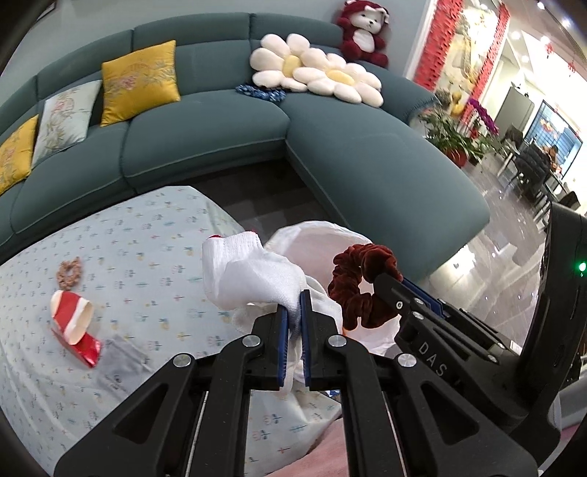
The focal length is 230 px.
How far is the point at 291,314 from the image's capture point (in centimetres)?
10.3

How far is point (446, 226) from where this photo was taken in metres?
0.59

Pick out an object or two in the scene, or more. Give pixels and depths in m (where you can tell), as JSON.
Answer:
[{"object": "dark red scrunchie", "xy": [352, 286], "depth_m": 0.192}, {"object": "pink scrunchie", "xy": [69, 272]}, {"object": "white bag", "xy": [312, 242], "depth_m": 0.423}, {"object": "counter", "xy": [147, 235], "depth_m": 0.376}, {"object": "white sock", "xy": [253, 275], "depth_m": 0.118}]

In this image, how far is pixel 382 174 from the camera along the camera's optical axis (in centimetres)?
66.3

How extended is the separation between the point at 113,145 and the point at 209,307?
0.84 meters

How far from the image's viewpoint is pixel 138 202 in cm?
42.2

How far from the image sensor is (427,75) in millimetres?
1238

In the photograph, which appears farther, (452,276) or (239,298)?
(452,276)

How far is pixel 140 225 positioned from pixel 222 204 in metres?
0.68

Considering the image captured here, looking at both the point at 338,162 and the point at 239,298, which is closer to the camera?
the point at 239,298

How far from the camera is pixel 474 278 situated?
110.4 cm

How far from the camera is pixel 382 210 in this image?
594mm

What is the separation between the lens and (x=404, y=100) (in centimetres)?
109.5

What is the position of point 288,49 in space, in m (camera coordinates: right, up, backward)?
(-0.034, 1.163, -1.033)

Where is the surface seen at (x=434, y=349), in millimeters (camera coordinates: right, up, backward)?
(60, -48, -74)

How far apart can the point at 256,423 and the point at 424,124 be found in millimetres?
2003

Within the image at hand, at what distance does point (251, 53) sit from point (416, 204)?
1.27 metres

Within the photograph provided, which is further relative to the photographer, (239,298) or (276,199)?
(276,199)
